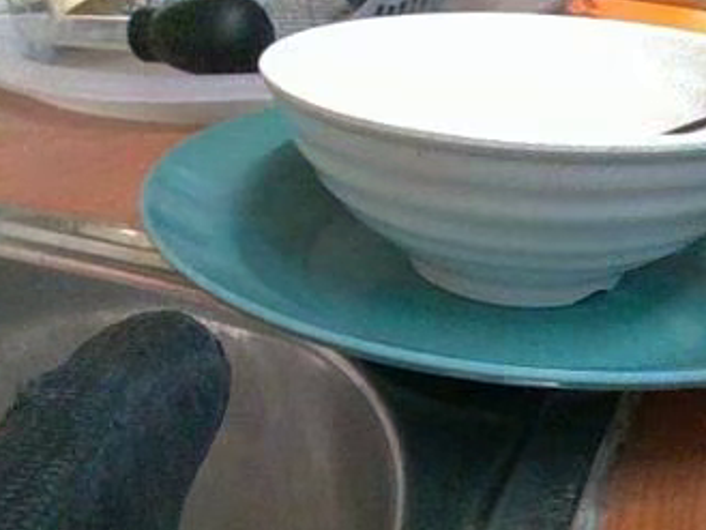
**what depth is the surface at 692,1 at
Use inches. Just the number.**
15.2

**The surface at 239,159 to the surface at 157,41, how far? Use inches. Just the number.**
7.2

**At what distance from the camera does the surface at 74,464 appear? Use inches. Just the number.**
2.7

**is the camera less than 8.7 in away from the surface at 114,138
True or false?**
False

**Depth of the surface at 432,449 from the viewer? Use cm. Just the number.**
21.0

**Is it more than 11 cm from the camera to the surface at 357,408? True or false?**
True

